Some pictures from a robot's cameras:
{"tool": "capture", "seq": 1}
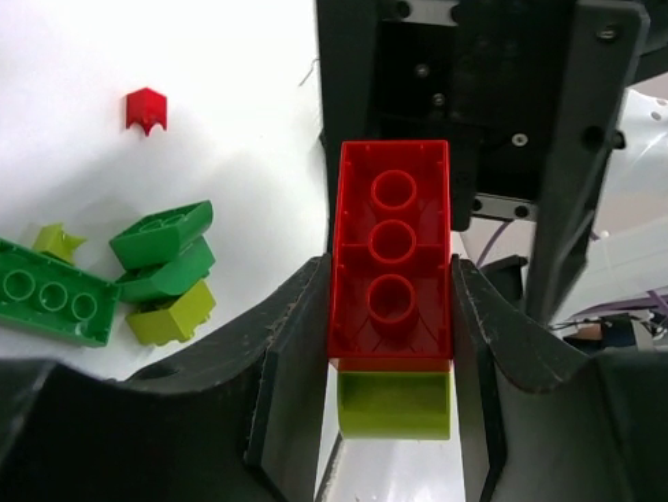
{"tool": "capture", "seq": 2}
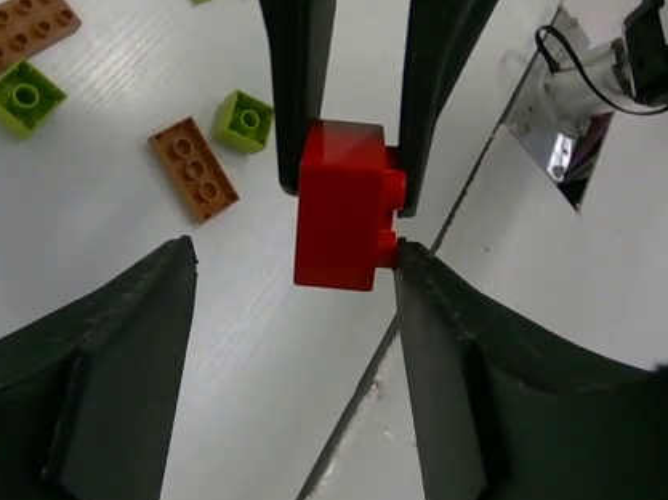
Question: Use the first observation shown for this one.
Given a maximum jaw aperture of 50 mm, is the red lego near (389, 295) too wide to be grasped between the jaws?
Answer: no

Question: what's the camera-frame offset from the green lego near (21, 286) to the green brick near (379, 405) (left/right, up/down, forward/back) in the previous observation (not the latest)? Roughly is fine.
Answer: right: 163 mm, down: 15 mm, back: 97 mm

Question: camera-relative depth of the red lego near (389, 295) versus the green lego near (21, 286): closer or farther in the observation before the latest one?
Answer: closer

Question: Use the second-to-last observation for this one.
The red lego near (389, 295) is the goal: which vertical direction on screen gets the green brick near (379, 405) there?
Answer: up

